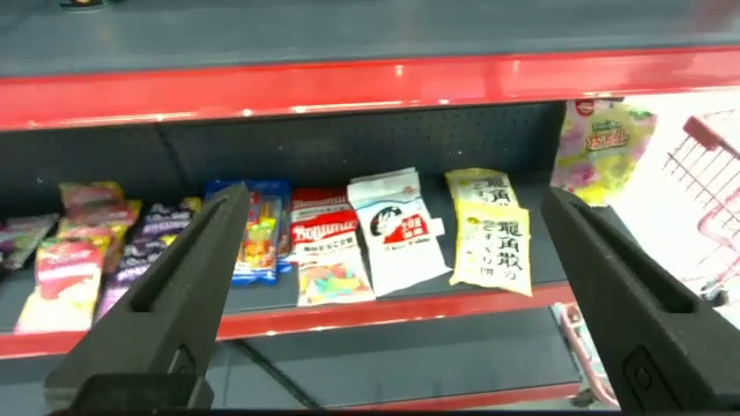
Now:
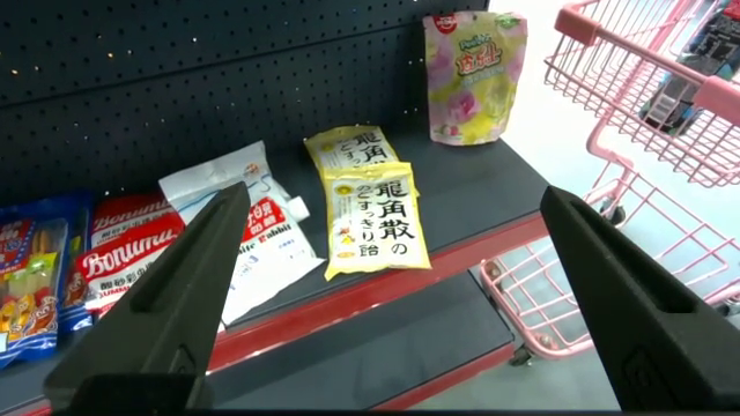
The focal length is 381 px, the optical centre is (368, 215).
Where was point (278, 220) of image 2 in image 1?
[423, 232]
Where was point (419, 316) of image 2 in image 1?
[498, 335]
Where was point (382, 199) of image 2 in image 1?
[501, 234]
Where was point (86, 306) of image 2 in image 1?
[288, 259]
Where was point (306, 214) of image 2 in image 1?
[443, 232]
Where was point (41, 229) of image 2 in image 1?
[266, 200]
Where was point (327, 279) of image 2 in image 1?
[451, 284]
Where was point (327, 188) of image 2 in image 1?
[460, 216]
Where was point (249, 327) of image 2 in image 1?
[390, 302]
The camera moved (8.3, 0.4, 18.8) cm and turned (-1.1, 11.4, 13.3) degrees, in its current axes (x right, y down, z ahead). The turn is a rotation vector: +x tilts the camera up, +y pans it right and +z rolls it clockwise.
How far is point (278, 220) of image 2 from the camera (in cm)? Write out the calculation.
Same point in image 1: (423, 232)
Lens distortion: small
Corrected for the turn = (423, 232) rotated by (1.1, -11.4, -13.3) degrees = (349, 220)
Disparity in x = 349 - 278 = 71 px
Pixels from centre = 349 - 368 = -19 px
Depth = (focal length * move right - pixels from centre * move ahead) / disparity = (381 * 8.3 - (-19) * 18.8) / 71 = (3162.3 - (-357.2)) / 71 = 3519.5 / 71 = 49.6 cm
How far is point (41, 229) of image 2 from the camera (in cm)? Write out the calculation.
Same point in image 1: (266, 200)
Lens distortion: small
Corrected for the turn = (266, 200) rotated by (1.1, -11.4, -13.3) degrees = (178, 226)
Disparity in x = 178 - 41 = 137 px
Pixels from centre = 178 - 368 = -190 px
Depth = (focal length * move right - pixels from centre * move ahead) / disparity = (381 * 8.3 - (-190) * 18.8) / 137 = (3162.3 - (-3572)) / 137 = 6734.3 / 137 = 49.2 cm
